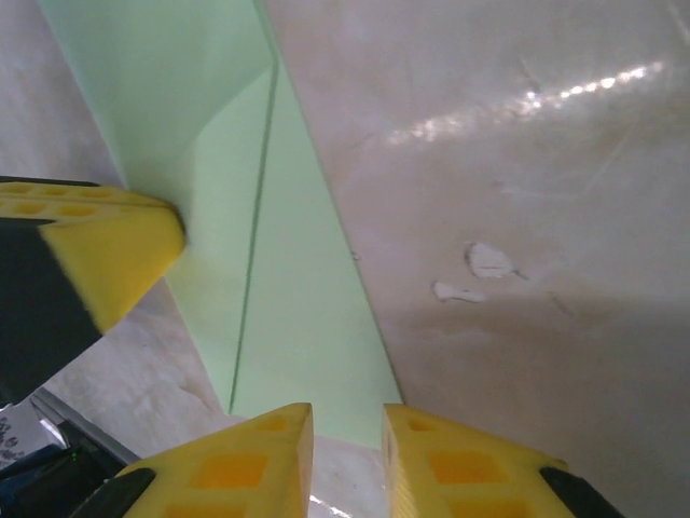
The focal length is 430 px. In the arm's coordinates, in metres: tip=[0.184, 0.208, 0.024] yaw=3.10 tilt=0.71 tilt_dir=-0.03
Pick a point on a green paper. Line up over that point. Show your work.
Green paper: at (183, 80)
Where the gripper would land: (391, 384)
Error right in the picture ≈ -0.072 m
Error up in the picture ≈ 0.066 m
Picture right, in the arm's axes = (cos(yaw), sin(yaw)) = (cos(3.10), sin(3.10)) = (-0.999, 0.042)
Picture up, in the arm's axes = (-sin(yaw), cos(yaw)) = (-0.042, -0.999)
Move = error right · picture right + error up · picture up = -0.072 · (-0.999, 0.042) + 0.066 · (-0.042, -0.999) = (0.069, -0.069) m
Goal = tip + move = (0.184, 0.208) + (0.069, -0.069) = (0.253, 0.139) m
Distance to move = √(0.069² + (-0.069)²) = 0.098 m
Already lined up (within 0.02 m)? 0.098 ≥ 0.02, so no
